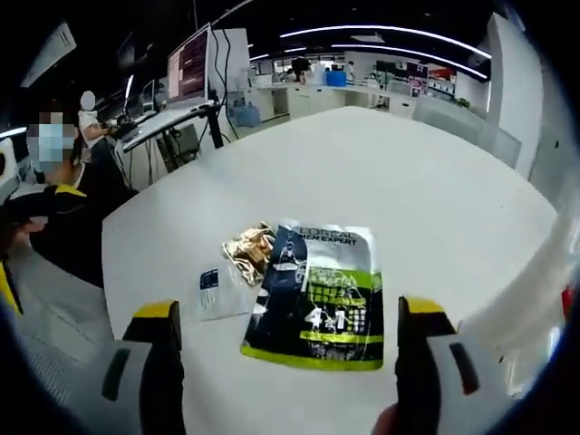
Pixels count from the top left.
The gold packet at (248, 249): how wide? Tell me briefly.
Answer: Around 4.7 centimetres across.
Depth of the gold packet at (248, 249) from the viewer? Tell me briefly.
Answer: About 20.7 centimetres from the camera.
